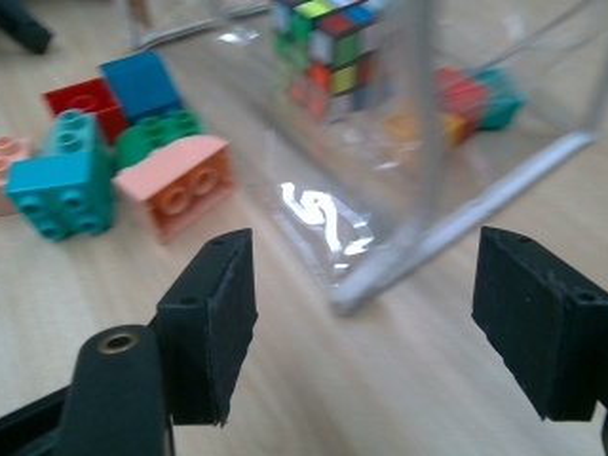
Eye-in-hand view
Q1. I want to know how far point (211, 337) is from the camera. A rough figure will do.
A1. 7 centimeters

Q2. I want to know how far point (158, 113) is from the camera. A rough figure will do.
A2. 24 centimeters

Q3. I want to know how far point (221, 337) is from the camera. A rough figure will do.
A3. 7 centimeters

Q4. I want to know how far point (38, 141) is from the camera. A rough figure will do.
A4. 24 centimeters

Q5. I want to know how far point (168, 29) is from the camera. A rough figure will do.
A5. 32 centimeters

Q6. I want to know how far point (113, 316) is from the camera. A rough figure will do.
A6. 18 centimeters

